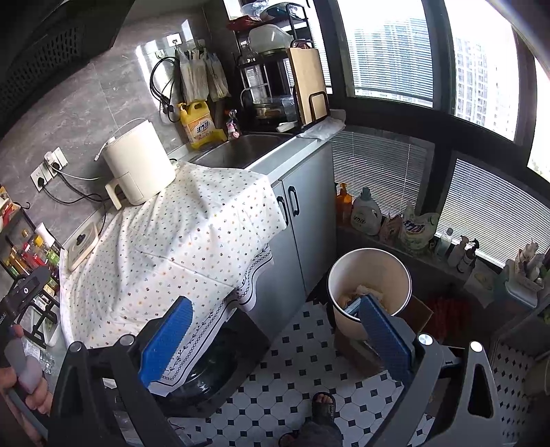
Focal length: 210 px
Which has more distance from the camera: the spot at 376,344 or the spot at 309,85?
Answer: The spot at 309,85.
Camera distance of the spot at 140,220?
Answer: Around 22.3 inches.
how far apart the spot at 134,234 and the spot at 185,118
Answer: Around 22.6 inches.
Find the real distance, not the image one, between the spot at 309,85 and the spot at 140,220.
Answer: Around 29.2 inches.
